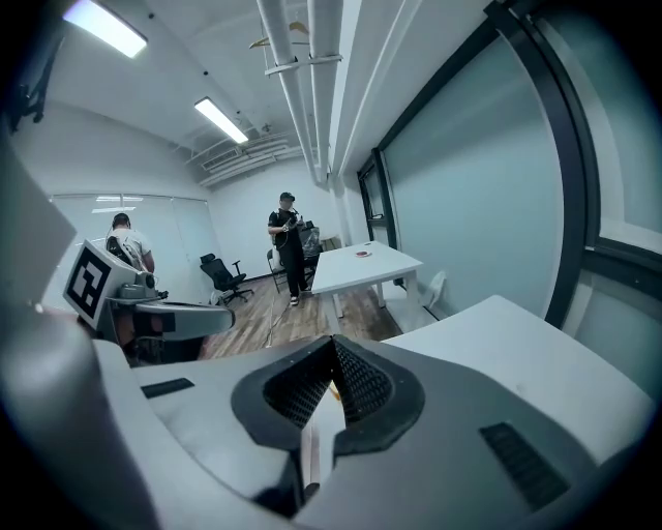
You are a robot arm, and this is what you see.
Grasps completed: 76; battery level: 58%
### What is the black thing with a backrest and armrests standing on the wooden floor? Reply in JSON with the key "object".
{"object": "office chair"}

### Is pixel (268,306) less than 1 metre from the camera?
no

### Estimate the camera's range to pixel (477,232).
0.69 metres

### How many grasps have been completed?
76 grasps have been completed.

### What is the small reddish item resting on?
The small reddish item is on the white table.

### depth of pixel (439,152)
0.77 metres

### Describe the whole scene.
This is a white room with a wood-look floor, exposed pipes along the ceiling and large frosted panels on the right. Two people are in the room, one in dark clothes and a cap, and the other in a light top on the left. There are white tables and dark chairs, and the jaws of a gripper fill the front of the view.

